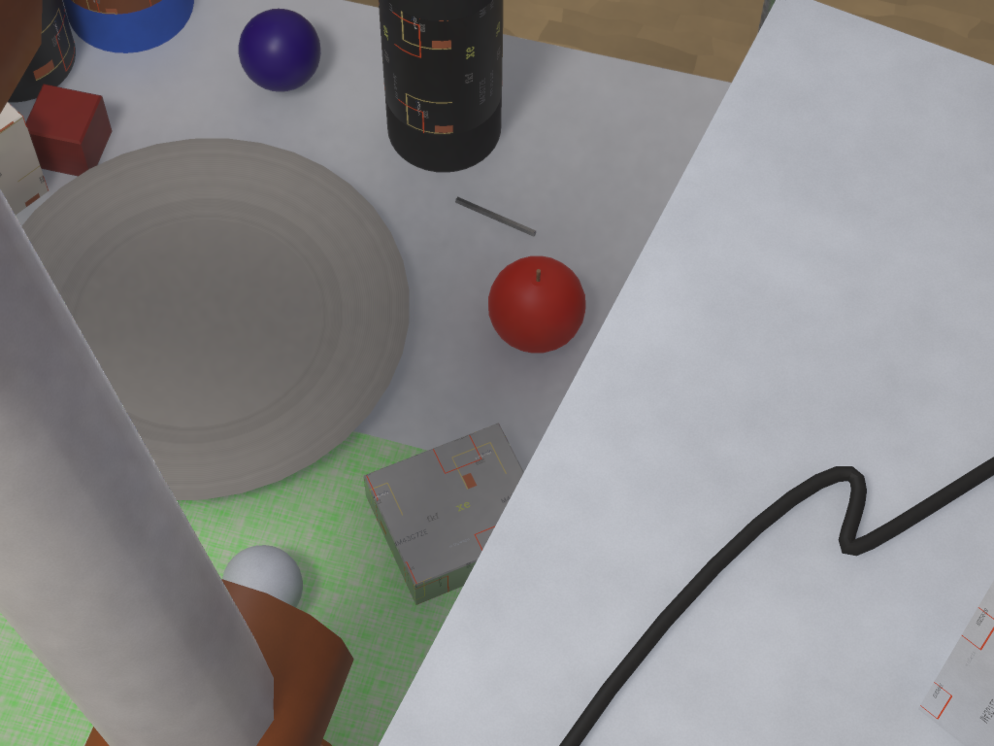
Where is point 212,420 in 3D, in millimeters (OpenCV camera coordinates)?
(-172, 28, 1129)

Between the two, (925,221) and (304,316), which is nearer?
(925,221)

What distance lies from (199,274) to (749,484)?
529mm

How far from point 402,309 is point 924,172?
41.2 centimetres

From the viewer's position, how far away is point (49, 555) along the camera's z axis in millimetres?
613

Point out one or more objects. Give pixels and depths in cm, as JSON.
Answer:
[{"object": "box", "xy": [444, 508], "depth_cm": 107.4}]

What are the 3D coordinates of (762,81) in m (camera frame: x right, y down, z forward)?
(0.121, -0.133, 0.854)

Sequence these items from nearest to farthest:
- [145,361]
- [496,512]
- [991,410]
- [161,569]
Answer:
[161,569], [991,410], [496,512], [145,361]

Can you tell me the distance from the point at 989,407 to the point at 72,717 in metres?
0.544

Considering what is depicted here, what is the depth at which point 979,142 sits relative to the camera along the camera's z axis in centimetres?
83.8

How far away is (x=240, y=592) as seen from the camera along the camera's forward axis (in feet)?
2.683

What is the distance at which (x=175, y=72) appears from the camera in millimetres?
1268

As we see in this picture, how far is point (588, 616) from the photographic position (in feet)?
2.371

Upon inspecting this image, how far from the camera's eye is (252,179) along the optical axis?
3.965 ft

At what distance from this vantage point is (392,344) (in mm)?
1143

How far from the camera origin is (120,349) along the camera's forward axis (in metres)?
1.153

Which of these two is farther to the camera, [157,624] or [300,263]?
[300,263]
